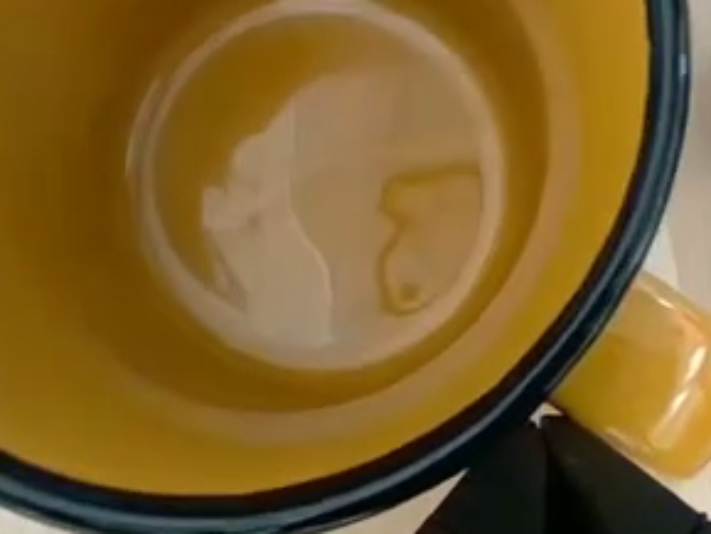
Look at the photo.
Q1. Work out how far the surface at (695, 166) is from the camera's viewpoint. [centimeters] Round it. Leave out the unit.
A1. 33

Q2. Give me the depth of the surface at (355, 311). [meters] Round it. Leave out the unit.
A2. 0.16

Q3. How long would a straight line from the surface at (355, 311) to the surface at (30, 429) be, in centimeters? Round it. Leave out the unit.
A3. 7

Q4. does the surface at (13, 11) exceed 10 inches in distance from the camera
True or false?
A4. false

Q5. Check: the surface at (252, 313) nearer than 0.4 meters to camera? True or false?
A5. true

